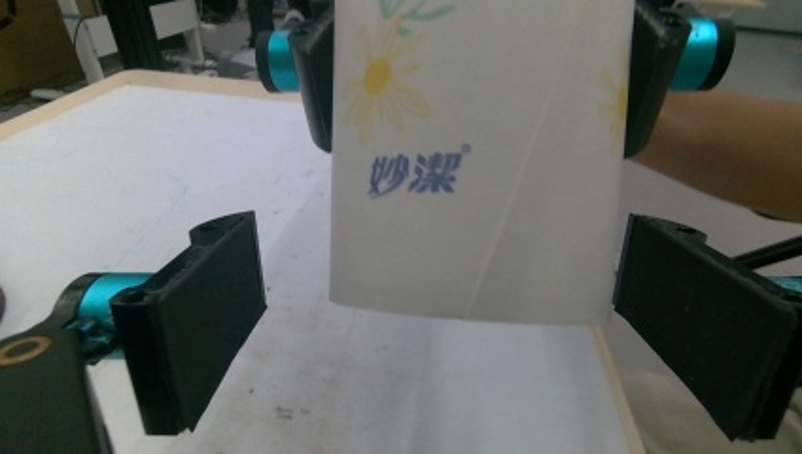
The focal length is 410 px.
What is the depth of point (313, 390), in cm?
20.3
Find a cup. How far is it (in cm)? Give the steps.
Location: (473, 171)
Opposite edges: (333, 156), (621, 163)
Apparent size = sqrt((621 - 333)^2 + (163 - 156)^2) = 288 px
True size: about 5.9 cm
Distance = focal length * true size / apparent size = 410 * 5.9 / 288 = 8.4 cm
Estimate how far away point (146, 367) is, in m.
0.07
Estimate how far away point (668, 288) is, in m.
0.08
